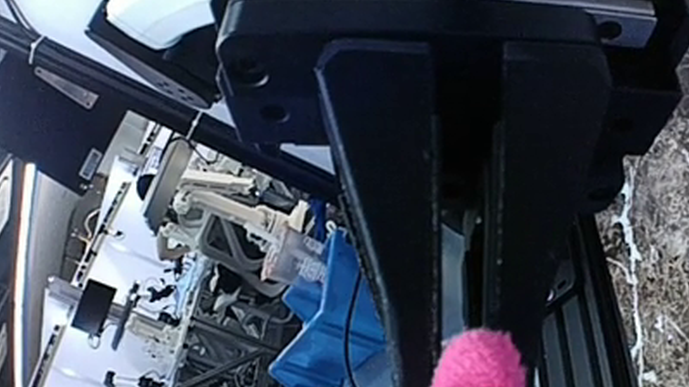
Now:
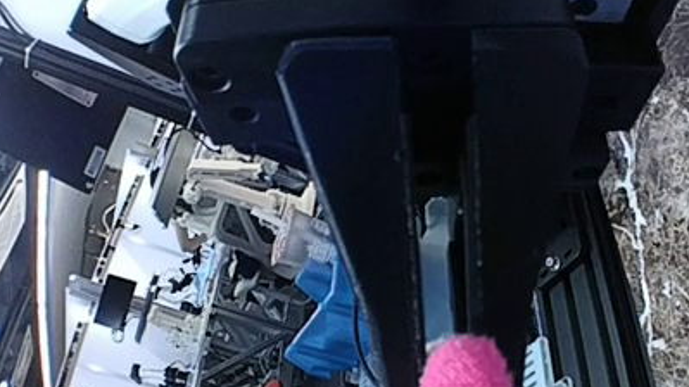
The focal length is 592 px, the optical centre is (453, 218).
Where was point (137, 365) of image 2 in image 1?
[111, 372]
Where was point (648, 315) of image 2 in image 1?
[639, 348]
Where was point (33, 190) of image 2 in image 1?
[18, 189]
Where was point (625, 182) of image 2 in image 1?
[622, 217]
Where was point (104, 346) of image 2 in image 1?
[80, 351]
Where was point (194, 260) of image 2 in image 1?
[175, 270]
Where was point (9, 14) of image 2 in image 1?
[18, 8]
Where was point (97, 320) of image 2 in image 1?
[75, 324]
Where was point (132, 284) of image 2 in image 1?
[111, 290]
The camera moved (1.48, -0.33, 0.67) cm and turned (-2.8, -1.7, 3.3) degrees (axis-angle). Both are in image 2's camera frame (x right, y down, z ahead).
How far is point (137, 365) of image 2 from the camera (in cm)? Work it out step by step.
Match in image 1: (111, 372)
Lens distortion: too large to triangulate
Depth by eye: about 336.7 cm
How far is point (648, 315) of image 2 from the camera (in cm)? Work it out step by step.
Match in image 1: (639, 348)
Lens distortion: too large to triangulate
Depth by eye: about 42.7 cm
